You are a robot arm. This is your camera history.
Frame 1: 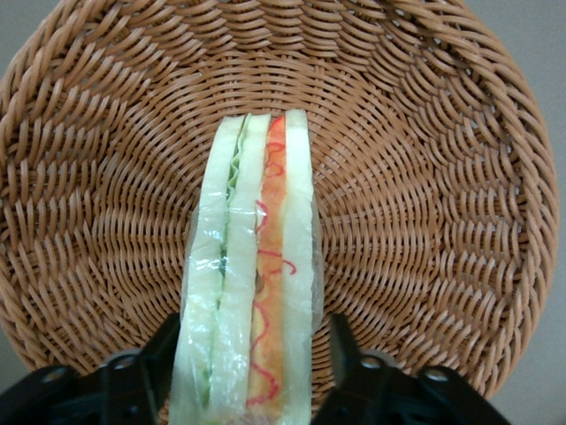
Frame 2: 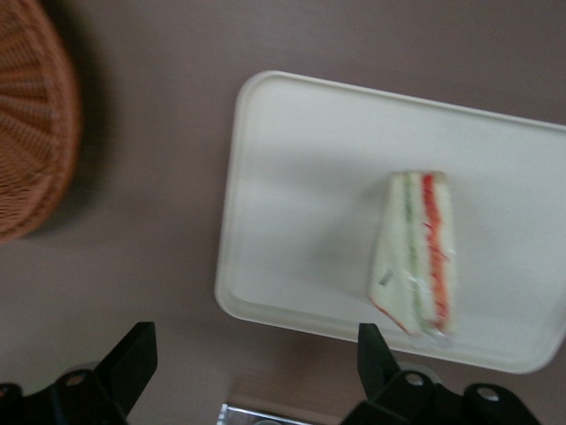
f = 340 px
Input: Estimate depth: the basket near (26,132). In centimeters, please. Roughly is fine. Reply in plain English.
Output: 33 centimetres, roughly.
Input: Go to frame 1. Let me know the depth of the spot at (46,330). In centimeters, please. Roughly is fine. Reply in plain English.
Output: About 20 centimetres from the camera.
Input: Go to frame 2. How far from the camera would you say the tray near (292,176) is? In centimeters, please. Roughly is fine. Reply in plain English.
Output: I'd estimate 34 centimetres.
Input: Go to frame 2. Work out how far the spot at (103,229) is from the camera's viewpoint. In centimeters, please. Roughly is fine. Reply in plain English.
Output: Its depth is about 38 centimetres.
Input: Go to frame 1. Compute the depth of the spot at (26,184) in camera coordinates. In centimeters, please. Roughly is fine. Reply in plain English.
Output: Somewhere near 18 centimetres.
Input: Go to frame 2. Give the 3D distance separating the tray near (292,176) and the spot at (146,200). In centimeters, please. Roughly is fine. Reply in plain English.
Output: ~16 centimetres
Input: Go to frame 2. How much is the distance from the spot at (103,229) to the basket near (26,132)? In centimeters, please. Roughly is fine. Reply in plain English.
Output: The distance is about 12 centimetres.
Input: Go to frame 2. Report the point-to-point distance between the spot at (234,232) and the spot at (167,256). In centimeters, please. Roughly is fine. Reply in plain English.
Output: Close to 9 centimetres.
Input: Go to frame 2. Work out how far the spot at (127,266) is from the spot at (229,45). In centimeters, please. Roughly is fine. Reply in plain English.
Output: Close to 26 centimetres.
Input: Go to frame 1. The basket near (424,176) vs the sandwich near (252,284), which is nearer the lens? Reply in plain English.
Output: The sandwich, it seems.
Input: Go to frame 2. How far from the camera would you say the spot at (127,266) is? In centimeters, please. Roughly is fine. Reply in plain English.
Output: 39 centimetres or so.
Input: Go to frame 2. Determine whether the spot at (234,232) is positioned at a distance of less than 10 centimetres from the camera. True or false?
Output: False
